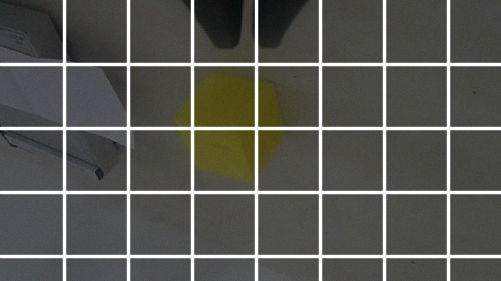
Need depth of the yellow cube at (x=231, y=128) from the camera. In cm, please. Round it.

36 cm

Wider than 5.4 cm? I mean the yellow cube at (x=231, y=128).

Yep

